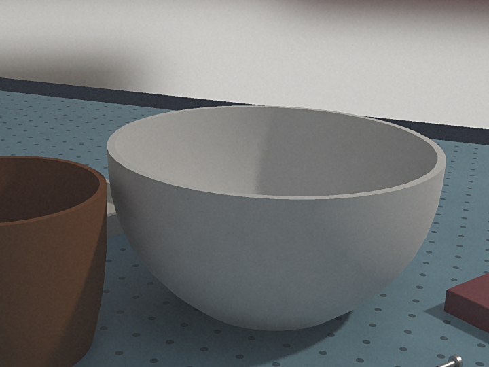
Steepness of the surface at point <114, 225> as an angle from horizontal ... 90°
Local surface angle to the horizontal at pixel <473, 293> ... 0°
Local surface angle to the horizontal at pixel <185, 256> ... 77°
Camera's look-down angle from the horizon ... 19°
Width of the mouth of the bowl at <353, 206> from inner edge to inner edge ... 19.1cm
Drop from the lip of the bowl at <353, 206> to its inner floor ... 9.0cm
